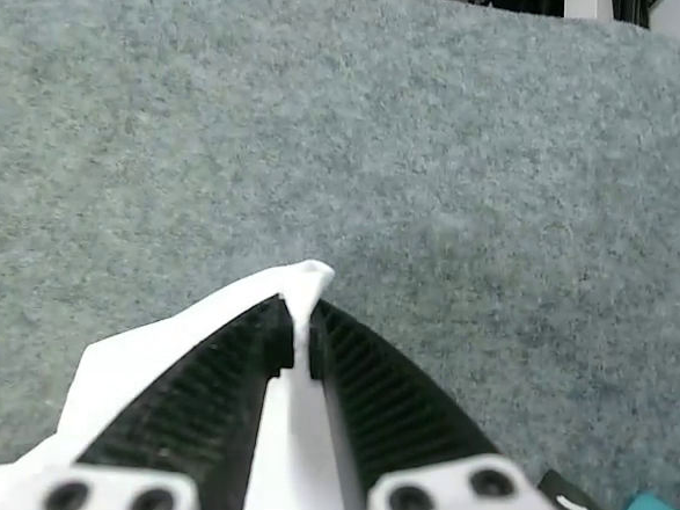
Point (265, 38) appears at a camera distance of 24 centimeters.
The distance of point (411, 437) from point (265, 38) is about 20 centimeters.
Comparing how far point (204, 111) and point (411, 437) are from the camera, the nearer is point (411, 437).
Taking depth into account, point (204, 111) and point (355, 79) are 7 centimeters apart.
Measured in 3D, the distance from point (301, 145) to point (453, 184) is 7 centimeters.
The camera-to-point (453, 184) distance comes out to 22 centimeters.
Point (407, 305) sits 21 centimeters from the camera.
